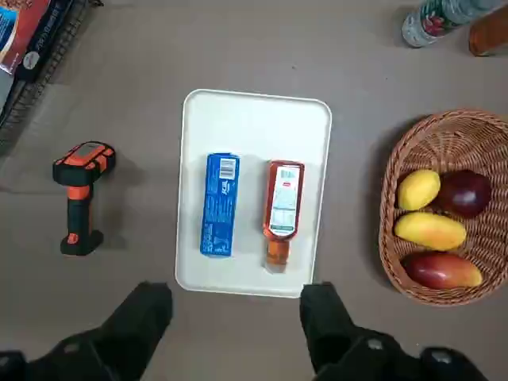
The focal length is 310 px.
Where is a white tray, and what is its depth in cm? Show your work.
Position in the image: (254, 118)
Edge pixels: (243, 295), (258, 94)
Apparent size = √((258 - 243)² + (295 - 94)²) = 202 px
Physical size ≈ 38.4 cm
Distance from the camera = focal length × physical size / apparent size = 310 × 38.4 / 202 = 58.9 cm
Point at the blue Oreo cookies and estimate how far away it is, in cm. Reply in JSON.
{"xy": [218, 205], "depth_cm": 52.1}
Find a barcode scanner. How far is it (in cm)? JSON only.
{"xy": [79, 194], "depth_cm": 50.2}
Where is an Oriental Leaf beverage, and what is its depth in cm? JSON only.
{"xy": [281, 209], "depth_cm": 51.9}
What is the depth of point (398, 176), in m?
0.563
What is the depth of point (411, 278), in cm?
56.5
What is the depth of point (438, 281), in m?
0.547
